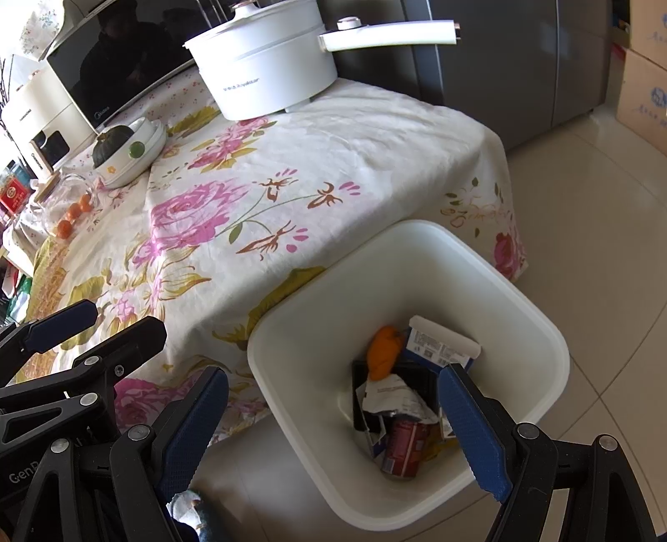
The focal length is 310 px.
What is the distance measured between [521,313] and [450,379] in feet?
0.65

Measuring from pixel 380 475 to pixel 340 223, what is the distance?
0.33m

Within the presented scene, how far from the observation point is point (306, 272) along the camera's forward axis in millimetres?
276

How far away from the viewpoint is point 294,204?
28.9 centimetres

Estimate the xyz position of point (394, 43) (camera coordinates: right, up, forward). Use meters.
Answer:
(0.084, 0.350, 0.349)

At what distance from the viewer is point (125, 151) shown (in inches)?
17.08

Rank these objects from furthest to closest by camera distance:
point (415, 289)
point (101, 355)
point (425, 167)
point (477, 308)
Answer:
point (415, 289), point (477, 308), point (425, 167), point (101, 355)

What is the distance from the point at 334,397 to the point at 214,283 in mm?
285

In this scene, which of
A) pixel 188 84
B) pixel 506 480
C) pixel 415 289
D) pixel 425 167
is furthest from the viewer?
pixel 188 84

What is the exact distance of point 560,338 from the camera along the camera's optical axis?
0.675 feet

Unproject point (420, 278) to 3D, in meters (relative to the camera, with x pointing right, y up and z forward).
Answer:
(0.100, 0.005, 0.364)

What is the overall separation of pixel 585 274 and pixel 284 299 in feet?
1.94

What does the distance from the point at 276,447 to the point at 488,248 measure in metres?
0.46

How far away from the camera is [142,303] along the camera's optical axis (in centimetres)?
29.3

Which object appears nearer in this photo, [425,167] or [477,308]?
[425,167]

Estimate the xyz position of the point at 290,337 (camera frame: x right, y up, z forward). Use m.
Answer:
(-0.048, -0.058, 0.322)

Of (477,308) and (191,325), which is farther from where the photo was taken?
(477,308)

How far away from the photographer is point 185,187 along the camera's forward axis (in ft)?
1.28

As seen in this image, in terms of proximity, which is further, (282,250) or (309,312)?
(309,312)

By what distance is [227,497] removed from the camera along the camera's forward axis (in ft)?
1.43

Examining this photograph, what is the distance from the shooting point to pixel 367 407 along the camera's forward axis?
382 mm

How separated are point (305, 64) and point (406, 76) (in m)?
0.24

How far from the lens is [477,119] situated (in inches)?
20.71
